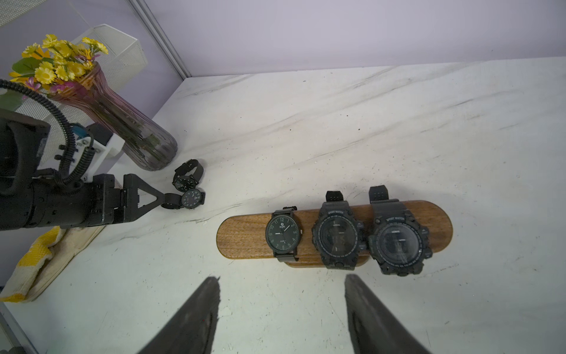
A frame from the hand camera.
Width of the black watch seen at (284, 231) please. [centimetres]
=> 4.2 cm.
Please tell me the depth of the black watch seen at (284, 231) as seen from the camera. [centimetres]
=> 22.4 cm.
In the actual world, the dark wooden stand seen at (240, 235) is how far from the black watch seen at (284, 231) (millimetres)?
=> 57 mm.
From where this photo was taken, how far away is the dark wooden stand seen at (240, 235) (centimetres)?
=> 24.4 cm.
